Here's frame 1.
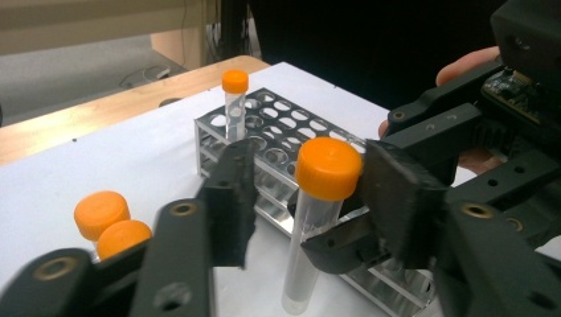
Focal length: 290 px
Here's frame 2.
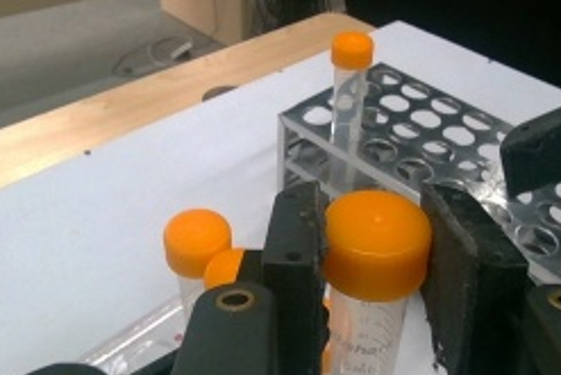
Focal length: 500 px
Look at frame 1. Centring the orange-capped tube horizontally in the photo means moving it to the right.
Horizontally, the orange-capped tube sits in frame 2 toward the right.
